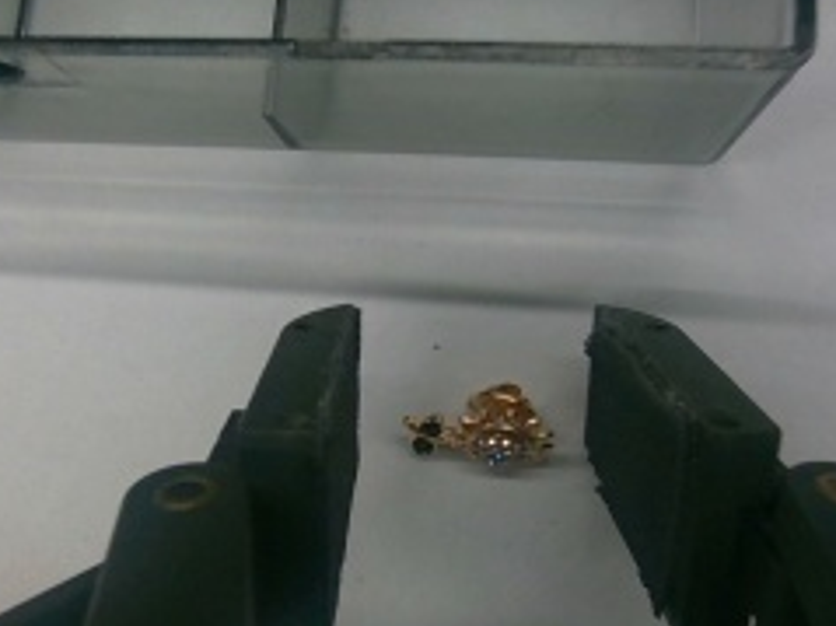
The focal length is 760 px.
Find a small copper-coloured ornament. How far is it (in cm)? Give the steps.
Pixel: (498, 435)
Edges: (416, 452), (540, 417)
Size in pixels = √((540 - 416)² + (452 - 417)²) = 129 px
Physical size ≈ 2.0 cm
Distance = focal length · physical size / size in pixels = 760 · 2.0 / 129 = 11.8 cm
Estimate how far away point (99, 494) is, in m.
0.125
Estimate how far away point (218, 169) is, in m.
0.130
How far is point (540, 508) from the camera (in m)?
0.115
